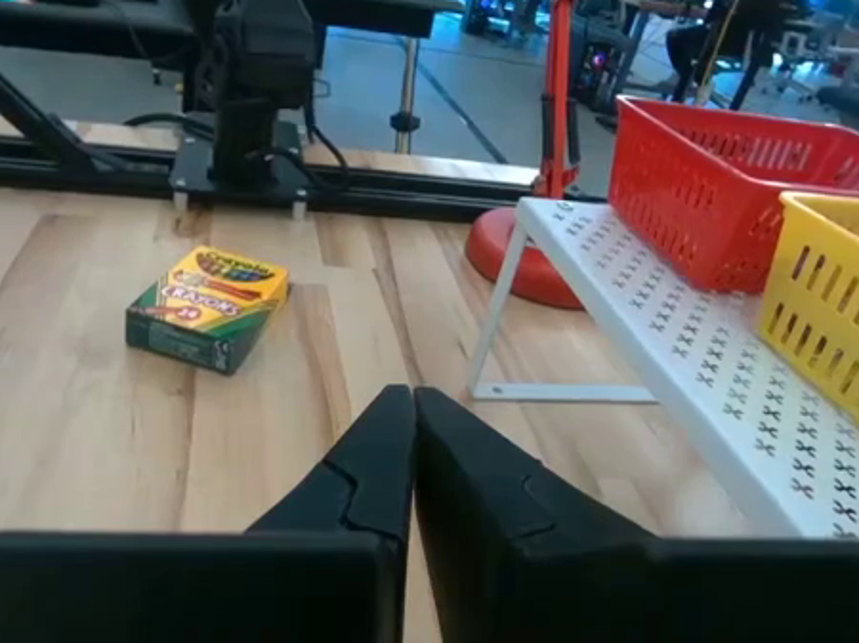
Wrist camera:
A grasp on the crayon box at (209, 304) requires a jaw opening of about 3.1 in.
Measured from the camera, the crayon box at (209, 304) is 15.7 in away.
